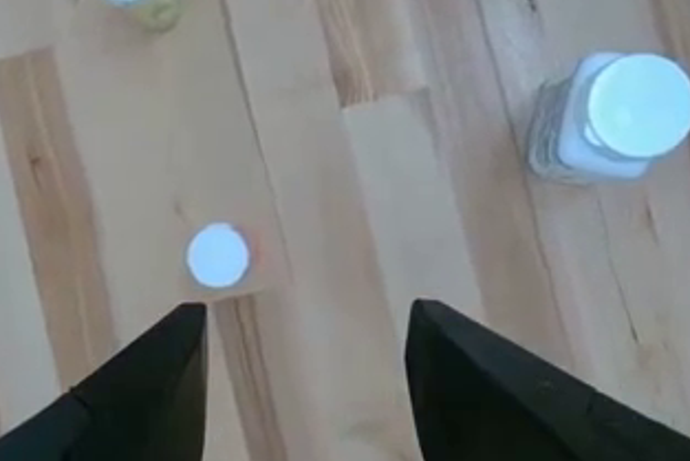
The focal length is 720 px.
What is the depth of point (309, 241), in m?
0.365
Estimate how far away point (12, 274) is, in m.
0.385
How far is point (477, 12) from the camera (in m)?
0.355
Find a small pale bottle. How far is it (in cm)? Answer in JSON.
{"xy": [613, 115], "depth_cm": 26.7}
